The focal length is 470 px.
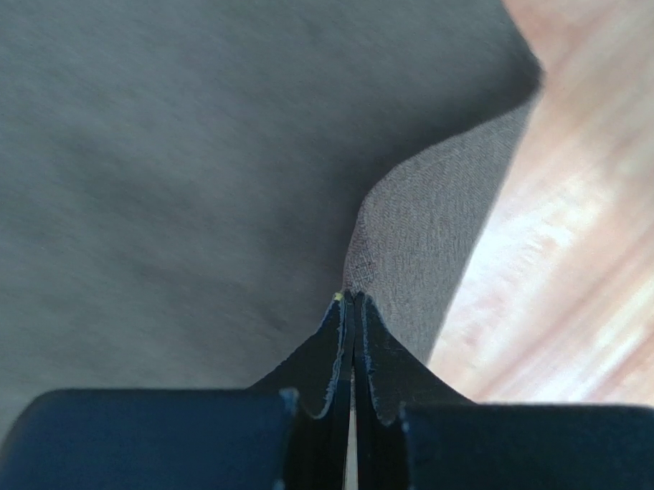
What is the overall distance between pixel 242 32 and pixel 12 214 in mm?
141

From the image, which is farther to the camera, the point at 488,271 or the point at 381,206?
the point at 488,271

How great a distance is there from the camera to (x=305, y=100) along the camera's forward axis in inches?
9.54

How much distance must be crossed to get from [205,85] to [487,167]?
0.15 m

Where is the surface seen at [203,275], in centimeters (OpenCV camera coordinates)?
(-6.4, 1.6, 24.8)

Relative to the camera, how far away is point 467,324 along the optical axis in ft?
0.91

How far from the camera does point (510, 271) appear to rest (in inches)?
10.84

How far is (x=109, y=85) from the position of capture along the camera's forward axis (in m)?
0.23

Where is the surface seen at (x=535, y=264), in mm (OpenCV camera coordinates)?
(128, 12, 277)

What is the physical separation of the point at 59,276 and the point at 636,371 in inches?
13.97

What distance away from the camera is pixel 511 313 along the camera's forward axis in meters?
0.28

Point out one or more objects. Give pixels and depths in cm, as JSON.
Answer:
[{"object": "napkin", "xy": [107, 177], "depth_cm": 23.3}]

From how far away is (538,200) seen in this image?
0.890 feet

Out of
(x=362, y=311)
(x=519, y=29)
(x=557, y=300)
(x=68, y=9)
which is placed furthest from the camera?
(x=557, y=300)

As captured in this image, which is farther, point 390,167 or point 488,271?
point 488,271

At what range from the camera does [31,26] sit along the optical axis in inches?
8.63

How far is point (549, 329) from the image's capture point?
0.28 metres

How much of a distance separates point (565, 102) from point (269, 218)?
185 millimetres
